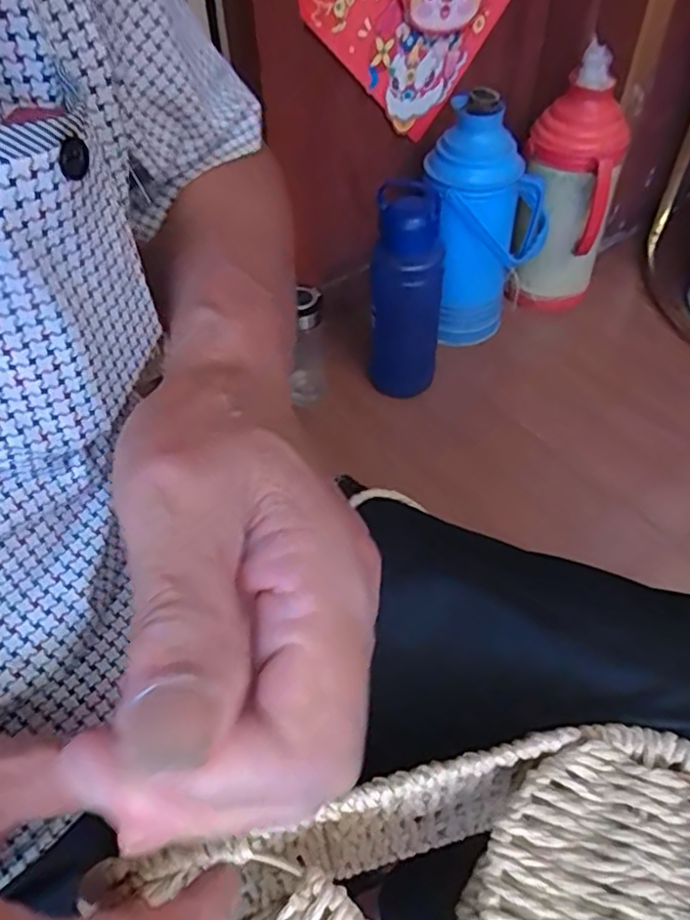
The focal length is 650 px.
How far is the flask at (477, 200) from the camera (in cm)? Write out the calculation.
Edge pixels: (463, 91), (487, 340)
Physical size: about 38.1 cm
Size in the image = sqrt((487 - 463)^2 + (340 - 91)^2) = 250 px
Distance = focal length * physical size / size in the image = 650 * 38.1 / 250 = 99.1 cm
